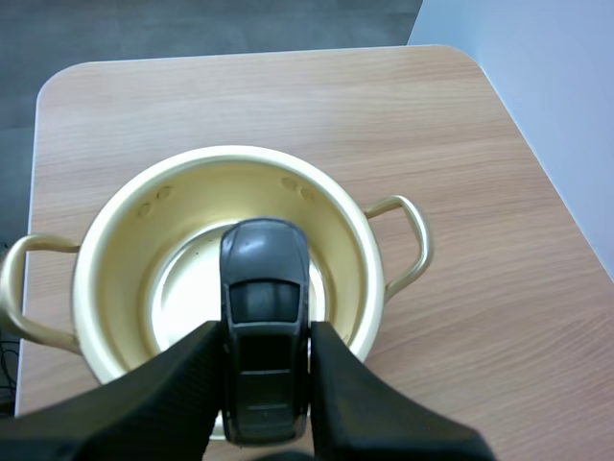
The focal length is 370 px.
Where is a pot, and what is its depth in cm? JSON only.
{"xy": [124, 239], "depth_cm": 21.7}
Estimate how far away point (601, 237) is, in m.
0.320
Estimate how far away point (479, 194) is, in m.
0.337
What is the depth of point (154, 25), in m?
1.408
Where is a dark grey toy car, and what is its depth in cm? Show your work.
Pixel: (263, 326)
Endpoints: (225, 331), (308, 331)
Span in the image = 308 - 225 = 83 px
Actual span ≈ 2.3 cm
Distance = focal length · actual span / span in the image = 370 · 2.3 / 83 = 10.3 cm
